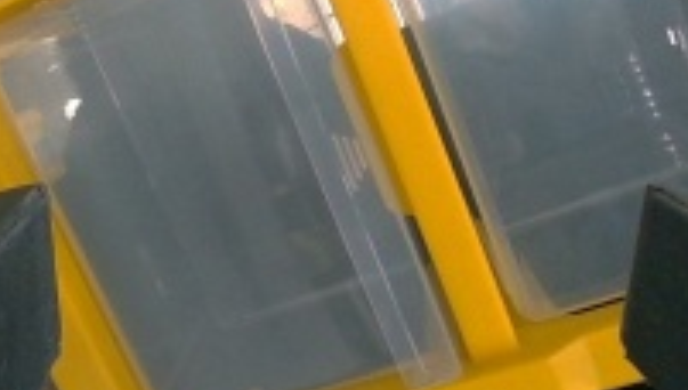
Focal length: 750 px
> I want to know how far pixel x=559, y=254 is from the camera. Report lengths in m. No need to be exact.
That's 0.18 m.
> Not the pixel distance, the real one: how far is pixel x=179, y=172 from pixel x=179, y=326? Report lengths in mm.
They're about 40 mm apart.
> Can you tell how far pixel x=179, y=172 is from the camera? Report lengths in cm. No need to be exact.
Depth: 17 cm.
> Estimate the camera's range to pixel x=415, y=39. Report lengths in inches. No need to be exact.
That's 7 in.
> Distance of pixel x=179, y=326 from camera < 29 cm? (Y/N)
Y
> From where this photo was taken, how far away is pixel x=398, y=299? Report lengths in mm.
Pixel x=398, y=299 sits about 170 mm away.
